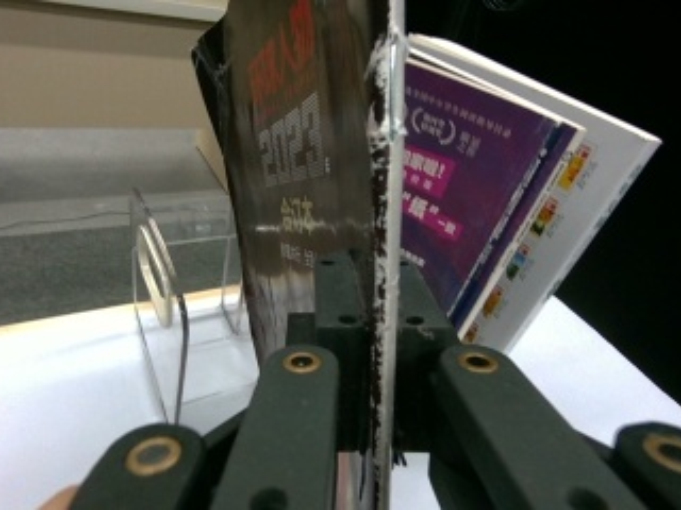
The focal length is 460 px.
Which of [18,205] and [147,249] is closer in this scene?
[147,249]

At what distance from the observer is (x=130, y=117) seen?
1.435 metres

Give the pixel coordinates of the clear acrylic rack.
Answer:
(175, 309)

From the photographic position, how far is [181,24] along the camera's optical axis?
1340 millimetres

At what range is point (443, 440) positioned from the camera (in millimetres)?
76

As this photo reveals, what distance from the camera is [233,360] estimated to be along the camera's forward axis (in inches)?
15.67

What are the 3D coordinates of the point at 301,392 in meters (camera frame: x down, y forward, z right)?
(0.019, 0.064, -0.006)

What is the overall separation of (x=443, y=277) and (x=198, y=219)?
0.672 feet

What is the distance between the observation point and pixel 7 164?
170.3cm

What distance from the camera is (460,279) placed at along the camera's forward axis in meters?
0.269

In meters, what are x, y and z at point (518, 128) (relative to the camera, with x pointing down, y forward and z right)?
(-0.062, 0.231, 0.087)

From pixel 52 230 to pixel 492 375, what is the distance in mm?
1702

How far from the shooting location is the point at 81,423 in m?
0.322

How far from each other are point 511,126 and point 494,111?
0.039 feet

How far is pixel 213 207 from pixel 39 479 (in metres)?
0.222

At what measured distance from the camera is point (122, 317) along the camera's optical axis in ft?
1.341

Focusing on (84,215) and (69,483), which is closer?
(69,483)

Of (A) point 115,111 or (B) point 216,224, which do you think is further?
(A) point 115,111
